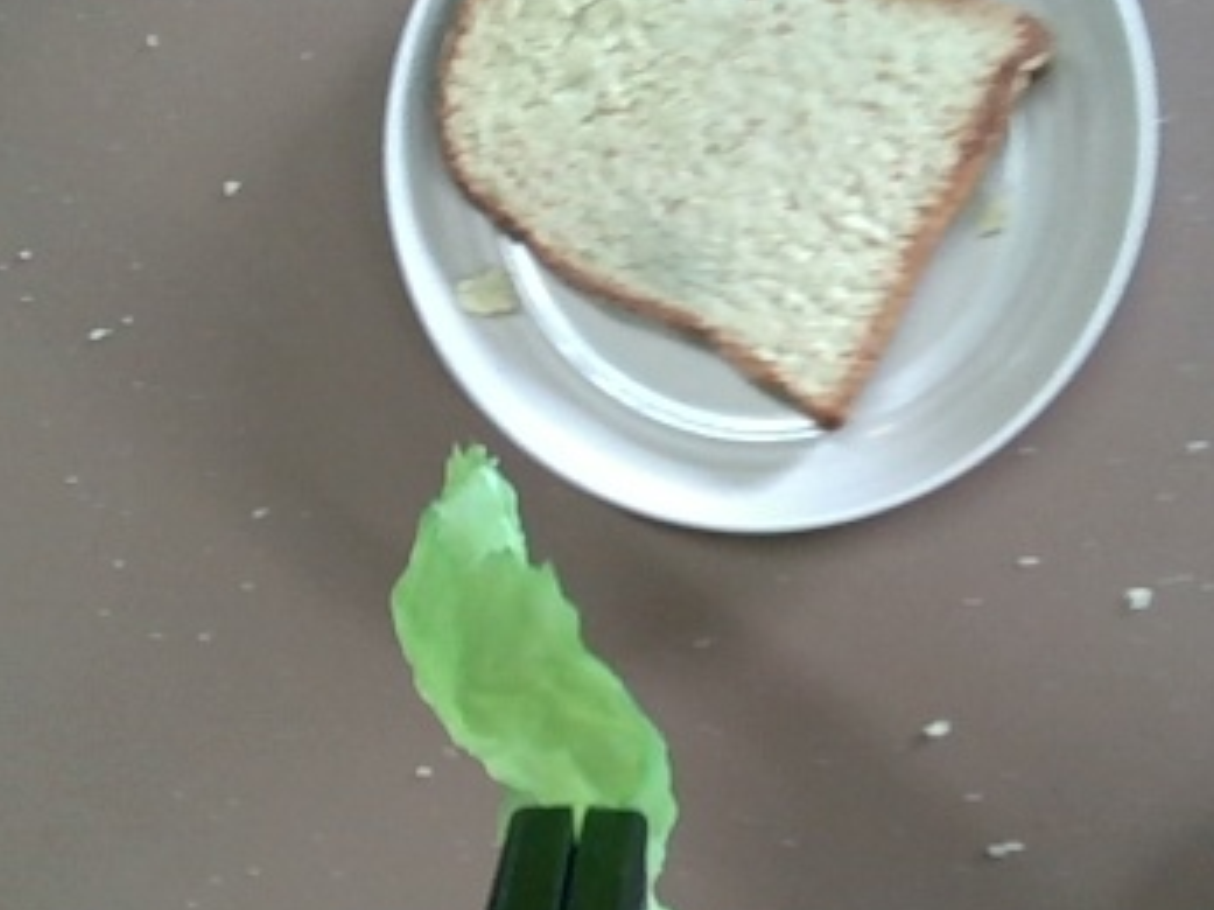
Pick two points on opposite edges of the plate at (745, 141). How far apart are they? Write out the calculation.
Actual size ≈ 19.9 cm
Edge pixels: (386, 141), (1156, 141)
Apparent size = 1156 − 386 = 770 px
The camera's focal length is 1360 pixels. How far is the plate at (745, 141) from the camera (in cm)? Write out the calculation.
Depth = focal length × actual size / apparent size = 1360 × 19.9 / 770 = 35.1 cm
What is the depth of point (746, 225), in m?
0.351
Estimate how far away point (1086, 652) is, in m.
0.360
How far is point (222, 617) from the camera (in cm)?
41.3
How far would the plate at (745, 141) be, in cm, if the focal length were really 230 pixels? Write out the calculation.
Depth = focal length × actual size / apparent size = 230 × 19.9 / 770 = 5.9 cm
